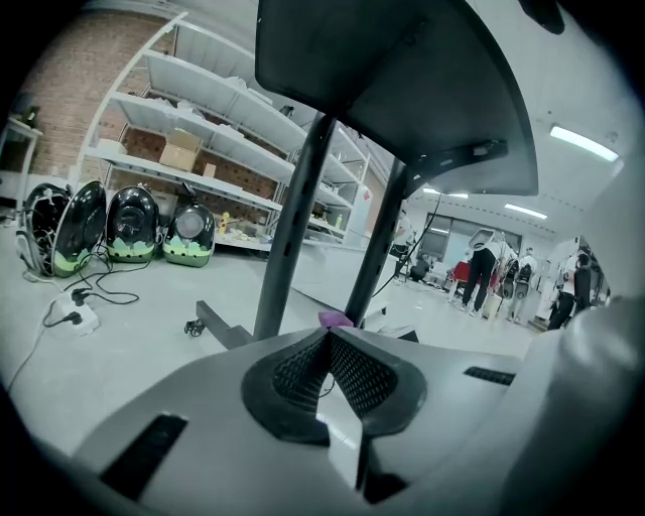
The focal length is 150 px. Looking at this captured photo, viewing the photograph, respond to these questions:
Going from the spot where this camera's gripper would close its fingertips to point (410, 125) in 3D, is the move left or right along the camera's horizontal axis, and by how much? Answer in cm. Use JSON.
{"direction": "right", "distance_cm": 12.7}

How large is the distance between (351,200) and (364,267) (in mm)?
2359

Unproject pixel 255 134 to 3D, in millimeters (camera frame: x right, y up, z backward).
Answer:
(-870, 1511, -1505)

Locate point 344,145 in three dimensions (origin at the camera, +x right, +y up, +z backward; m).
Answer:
(0.291, 1.697, -2.044)

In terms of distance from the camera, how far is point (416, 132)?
0.188m

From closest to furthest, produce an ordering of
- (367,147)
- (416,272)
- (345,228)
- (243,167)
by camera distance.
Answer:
1. (243,167)
2. (345,228)
3. (367,147)
4. (416,272)

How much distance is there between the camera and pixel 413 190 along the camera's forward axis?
0.283 metres

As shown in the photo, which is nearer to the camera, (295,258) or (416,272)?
(295,258)

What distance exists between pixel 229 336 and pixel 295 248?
283 mm

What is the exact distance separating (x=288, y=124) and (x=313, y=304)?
1691 millimetres

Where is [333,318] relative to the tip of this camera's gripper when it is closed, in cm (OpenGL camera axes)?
(0.9, -8.4, -20.3)

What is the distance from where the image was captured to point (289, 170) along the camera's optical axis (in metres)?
1.451

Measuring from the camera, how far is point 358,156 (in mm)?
2246

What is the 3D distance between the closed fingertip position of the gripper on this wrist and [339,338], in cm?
1.5

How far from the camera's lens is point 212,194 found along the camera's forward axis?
4.743ft

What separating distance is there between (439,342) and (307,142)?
1225mm

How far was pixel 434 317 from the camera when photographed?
1256mm

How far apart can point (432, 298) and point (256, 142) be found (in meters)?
3.569

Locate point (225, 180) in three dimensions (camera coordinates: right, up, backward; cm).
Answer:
(-118.7, 88.7, -151.4)

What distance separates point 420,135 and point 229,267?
4.272ft

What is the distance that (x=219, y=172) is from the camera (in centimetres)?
142.6

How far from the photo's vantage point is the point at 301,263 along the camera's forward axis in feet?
3.608

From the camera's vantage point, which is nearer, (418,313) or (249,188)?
(418,313)

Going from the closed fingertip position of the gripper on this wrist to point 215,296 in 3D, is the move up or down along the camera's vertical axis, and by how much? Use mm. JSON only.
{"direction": "down", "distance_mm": 148}

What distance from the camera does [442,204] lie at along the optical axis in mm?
4704

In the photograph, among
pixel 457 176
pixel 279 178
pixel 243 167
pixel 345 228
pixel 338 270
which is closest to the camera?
pixel 457 176

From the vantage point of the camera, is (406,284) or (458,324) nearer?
(458,324)
